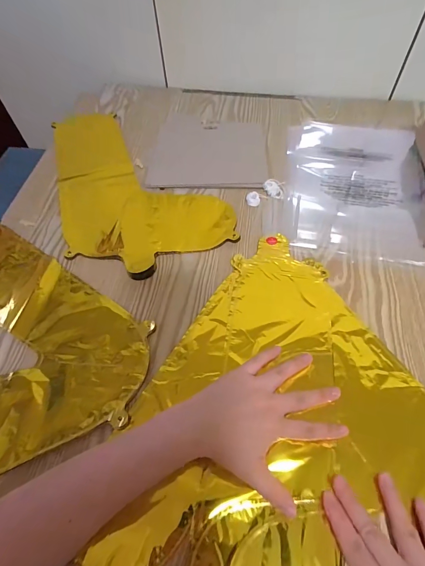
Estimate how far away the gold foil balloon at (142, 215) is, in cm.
52.6
